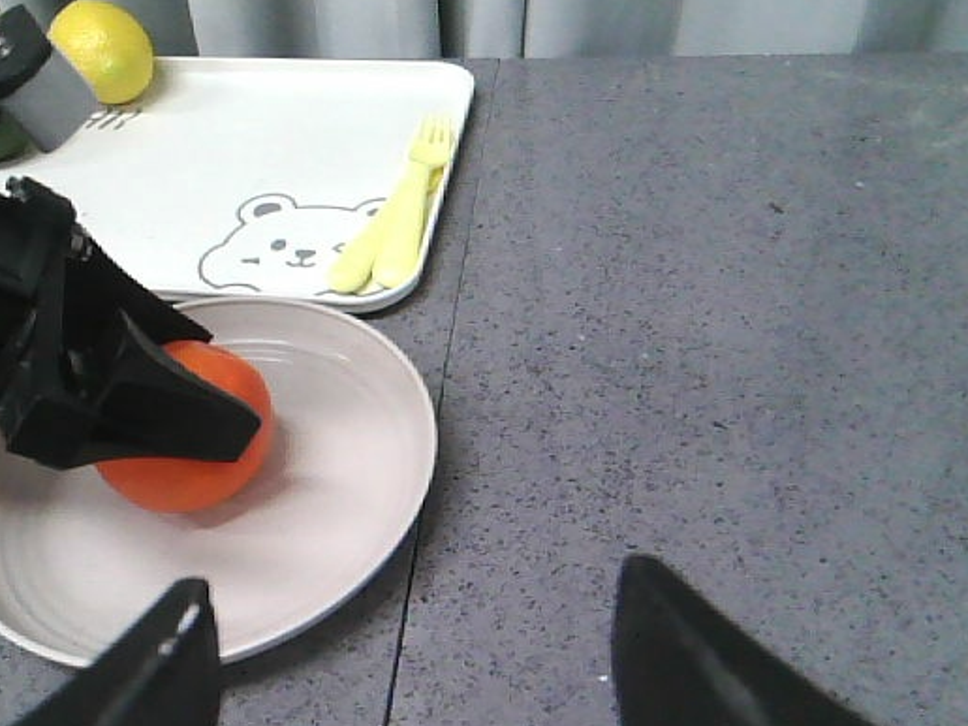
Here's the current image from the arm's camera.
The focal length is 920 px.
Is the target, the plate @ (61, 563), left or right of where the fingers are?
Answer: left
Looking down the gripper's axis, how far ahead of the tips is the plate @ (61, 563) (cm)?
Answer: 22.3
